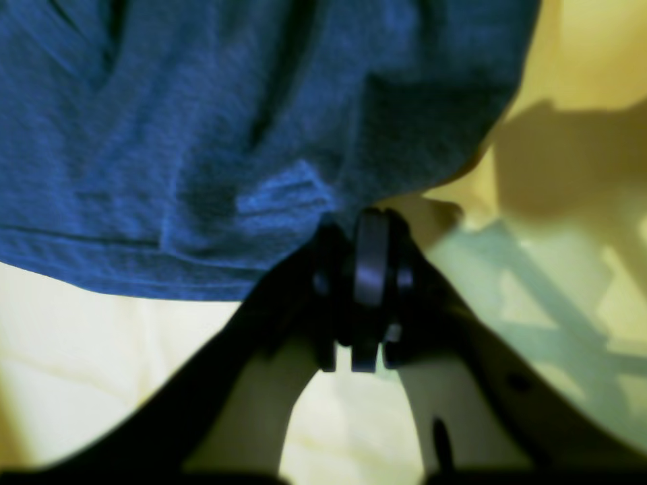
1. Depth-wise, the spot at column 335, row 147 or the T-shirt at pixel column 187, row 135: which comes first? Format: JSON
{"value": "spot at column 335, row 147"}
2. Distance of the spot at column 596, row 28 from the lens (meters)? Format: JSON
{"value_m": 0.090}
3. The spot at column 19, row 170 further away than the spot at column 467, row 320? Format: JSON
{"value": true}
4. What's the range from the camera to the spot at column 514, row 365 (meters)? Format: JSON
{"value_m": 0.062}
5. Tell me how far into the scene the spot at column 182, row 40 sits, measured from the camera. Give it in meters. Format: JSON
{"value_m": 0.150}
6. In this picture, how far from the camera is the spot at column 112, row 382 (meters)? Format: JSON
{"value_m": 0.258}
